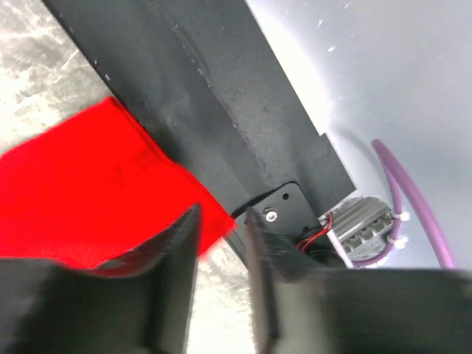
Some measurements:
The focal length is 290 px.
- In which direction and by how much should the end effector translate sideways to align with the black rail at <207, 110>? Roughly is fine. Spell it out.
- Two centimetres left.
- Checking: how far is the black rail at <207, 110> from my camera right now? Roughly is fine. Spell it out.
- Twenty-three centimetres.
